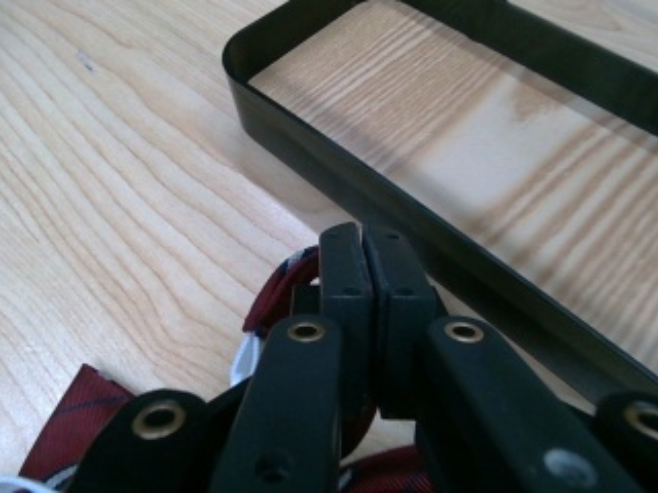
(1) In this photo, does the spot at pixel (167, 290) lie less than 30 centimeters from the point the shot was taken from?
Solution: Yes
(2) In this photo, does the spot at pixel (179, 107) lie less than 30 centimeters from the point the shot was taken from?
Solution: Yes
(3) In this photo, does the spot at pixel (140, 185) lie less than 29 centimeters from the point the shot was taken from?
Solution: Yes
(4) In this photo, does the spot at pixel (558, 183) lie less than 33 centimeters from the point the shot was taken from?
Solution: Yes
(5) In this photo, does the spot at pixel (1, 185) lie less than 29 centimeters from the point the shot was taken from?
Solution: Yes
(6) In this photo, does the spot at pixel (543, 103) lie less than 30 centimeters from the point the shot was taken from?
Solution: Yes
